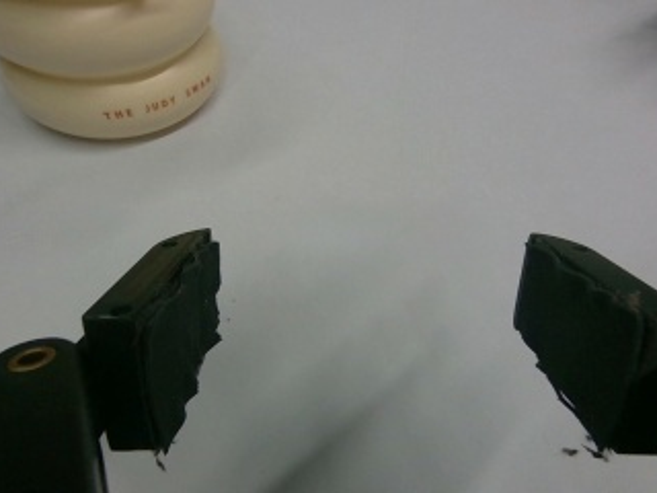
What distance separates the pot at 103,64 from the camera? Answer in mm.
Approximately 176 mm
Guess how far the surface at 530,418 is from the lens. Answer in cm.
Approximately 15.6 cm
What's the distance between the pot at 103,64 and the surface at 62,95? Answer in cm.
Approximately 2.6 cm
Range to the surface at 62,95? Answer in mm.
Approximately 186 mm
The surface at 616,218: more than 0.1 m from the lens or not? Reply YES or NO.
YES
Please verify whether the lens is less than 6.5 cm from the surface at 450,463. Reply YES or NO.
NO
